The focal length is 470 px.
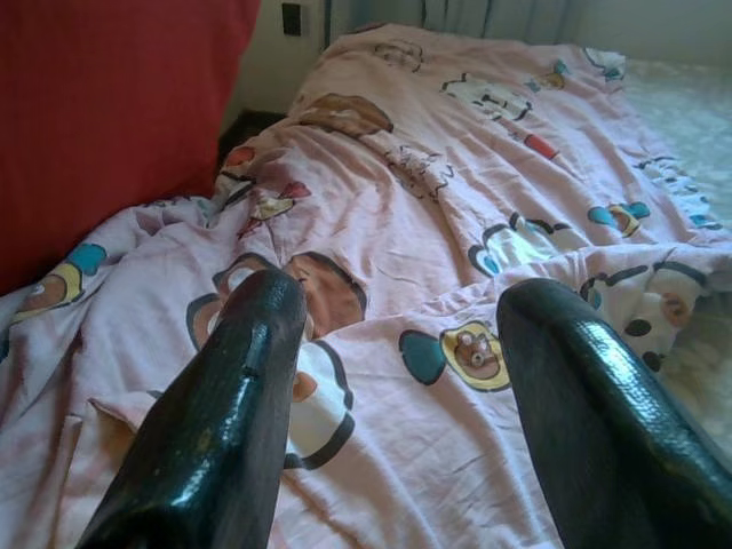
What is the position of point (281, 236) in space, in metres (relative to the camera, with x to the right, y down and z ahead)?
(-0.100, -0.043, 0.545)

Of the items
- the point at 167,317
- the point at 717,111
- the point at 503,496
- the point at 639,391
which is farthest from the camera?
the point at 717,111

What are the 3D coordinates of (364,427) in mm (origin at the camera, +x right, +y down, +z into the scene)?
(-2, 116, 344)

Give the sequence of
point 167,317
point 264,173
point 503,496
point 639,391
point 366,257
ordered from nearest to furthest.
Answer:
point 639,391 < point 503,496 < point 167,317 < point 366,257 < point 264,173

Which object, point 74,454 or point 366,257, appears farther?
point 366,257

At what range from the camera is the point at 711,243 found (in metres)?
0.64

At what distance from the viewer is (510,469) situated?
1.140ft

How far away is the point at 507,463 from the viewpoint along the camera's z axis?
35.0cm

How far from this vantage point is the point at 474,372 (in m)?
0.40

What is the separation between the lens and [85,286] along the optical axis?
0.40 meters

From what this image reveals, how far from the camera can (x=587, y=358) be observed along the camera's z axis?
0.222ft

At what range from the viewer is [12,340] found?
341 mm

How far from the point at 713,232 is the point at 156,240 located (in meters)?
0.75

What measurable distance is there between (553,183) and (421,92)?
0.35m

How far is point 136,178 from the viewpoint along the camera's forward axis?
0.49 m

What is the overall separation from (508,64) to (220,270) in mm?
883

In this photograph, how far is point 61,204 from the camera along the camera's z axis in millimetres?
389

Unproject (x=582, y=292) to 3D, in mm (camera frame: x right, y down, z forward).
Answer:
(229, 21, 485)

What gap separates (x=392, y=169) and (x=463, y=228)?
162 millimetres

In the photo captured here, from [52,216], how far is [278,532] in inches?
12.43

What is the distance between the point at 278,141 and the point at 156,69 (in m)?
0.38

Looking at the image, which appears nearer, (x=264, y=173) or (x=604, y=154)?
(x=264, y=173)

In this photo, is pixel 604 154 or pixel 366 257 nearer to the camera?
pixel 366 257
